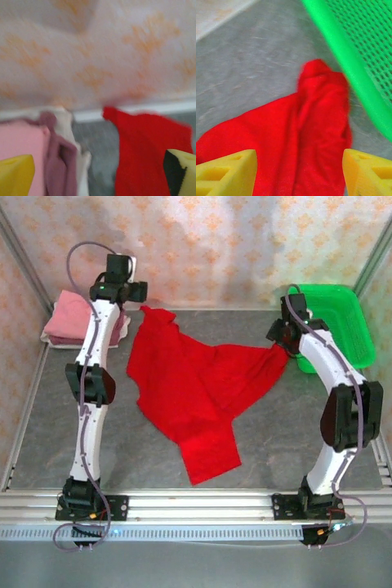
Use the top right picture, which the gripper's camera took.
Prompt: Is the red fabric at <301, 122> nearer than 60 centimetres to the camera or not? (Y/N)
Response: Y.

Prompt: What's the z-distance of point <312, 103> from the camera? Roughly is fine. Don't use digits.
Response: Twenty-five centimetres.

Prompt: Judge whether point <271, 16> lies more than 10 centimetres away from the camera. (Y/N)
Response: Y.

